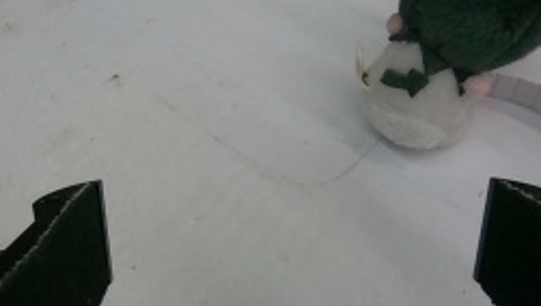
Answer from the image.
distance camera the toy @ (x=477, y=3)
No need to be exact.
18 cm

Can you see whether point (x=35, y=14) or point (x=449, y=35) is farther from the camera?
Point (x=35, y=14)

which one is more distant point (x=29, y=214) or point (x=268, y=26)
Point (x=268, y=26)

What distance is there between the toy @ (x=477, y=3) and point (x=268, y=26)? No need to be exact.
16 cm

